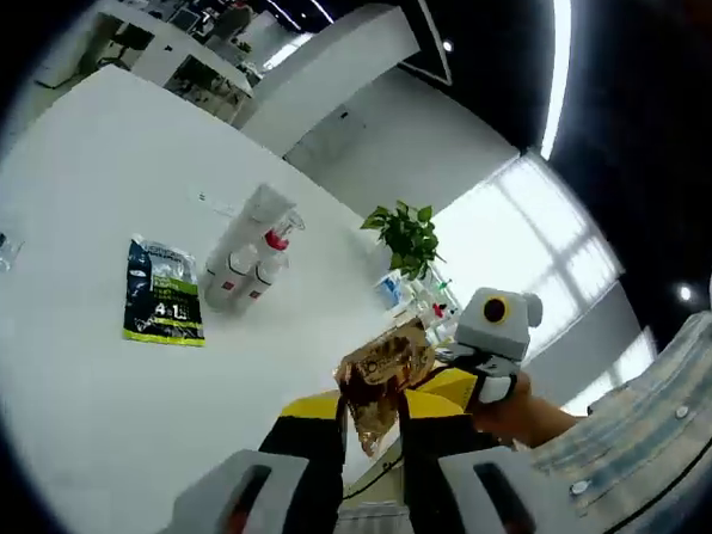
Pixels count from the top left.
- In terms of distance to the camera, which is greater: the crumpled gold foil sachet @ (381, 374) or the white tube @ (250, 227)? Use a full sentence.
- Of the crumpled gold foil sachet @ (381, 374) and the white tube @ (250, 227), the camera is farther from the white tube.
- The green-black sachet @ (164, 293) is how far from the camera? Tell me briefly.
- The green-black sachet @ (164, 293) sits 25.8cm from the camera.
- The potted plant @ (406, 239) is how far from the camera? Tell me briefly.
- From the lens, the potted plant @ (406, 239) is about 102.5cm away.
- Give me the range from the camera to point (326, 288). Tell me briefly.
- The range from the camera to point (326, 288) is 66.7cm.
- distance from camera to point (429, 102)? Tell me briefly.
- In this image, the depth of point (429, 102) is roughly 260.4cm.
